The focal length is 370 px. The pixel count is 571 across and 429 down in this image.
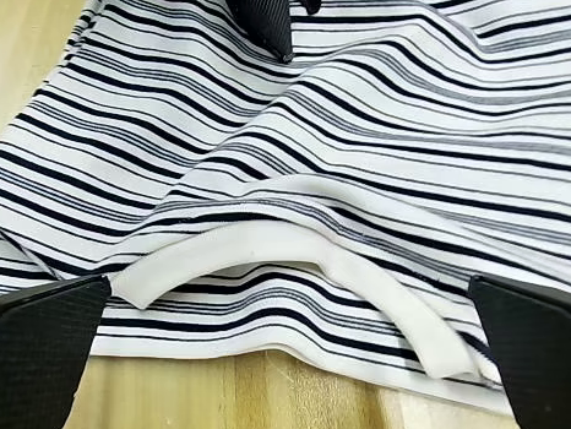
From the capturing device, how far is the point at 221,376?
142 mm

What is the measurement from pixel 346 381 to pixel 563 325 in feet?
0.31

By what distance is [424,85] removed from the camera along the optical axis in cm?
20.6

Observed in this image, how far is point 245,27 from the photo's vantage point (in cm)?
20.7

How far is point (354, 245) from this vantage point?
159 millimetres

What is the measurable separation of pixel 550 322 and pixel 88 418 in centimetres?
15.7

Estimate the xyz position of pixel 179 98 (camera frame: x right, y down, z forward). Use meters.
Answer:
(-0.056, -0.060, 0.208)

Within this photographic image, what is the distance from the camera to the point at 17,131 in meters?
0.20

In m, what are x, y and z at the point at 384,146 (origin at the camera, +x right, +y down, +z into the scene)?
(0.048, -0.033, 0.187)

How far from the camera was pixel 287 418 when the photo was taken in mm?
135

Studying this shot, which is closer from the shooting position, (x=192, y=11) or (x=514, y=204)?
(x=514, y=204)

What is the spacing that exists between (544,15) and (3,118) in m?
0.31

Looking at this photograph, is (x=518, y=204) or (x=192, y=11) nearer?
(x=518, y=204)

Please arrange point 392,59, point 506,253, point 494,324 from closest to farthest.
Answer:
point 494,324 < point 506,253 < point 392,59

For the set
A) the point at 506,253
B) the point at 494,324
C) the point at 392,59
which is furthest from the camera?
the point at 392,59

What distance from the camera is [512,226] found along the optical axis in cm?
16.2

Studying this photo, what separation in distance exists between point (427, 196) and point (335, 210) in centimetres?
4.3

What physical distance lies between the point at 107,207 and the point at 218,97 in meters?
0.08

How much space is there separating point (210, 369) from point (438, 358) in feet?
0.29

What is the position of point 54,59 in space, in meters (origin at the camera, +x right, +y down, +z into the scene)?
(-0.136, -0.090, 0.236)

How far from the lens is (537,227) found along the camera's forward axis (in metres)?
0.16

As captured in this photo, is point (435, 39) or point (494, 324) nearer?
point (494, 324)

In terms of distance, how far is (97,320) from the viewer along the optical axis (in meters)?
0.09
